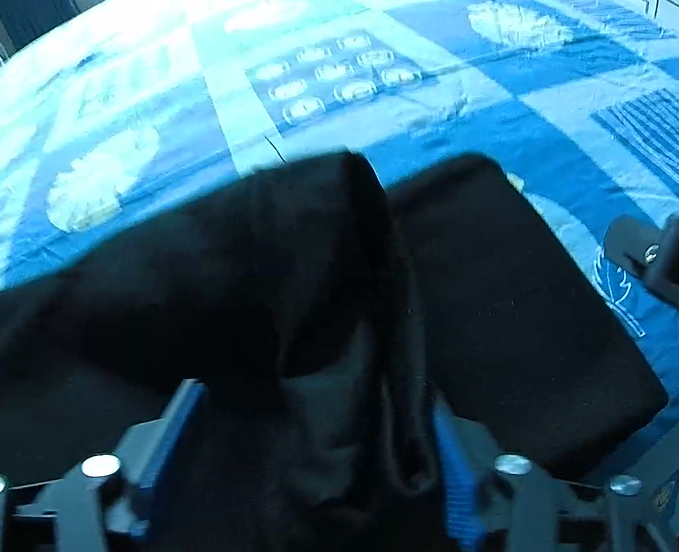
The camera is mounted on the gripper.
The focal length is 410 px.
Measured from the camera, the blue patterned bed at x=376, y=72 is 339 mm away.
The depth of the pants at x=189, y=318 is 151 mm.
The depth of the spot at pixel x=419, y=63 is 339 mm.
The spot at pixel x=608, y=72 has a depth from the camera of 305 mm.
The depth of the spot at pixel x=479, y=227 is 179 mm.
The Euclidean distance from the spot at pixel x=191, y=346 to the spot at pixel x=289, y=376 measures 44 mm.
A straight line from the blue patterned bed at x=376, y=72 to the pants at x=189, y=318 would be 291 mm long.
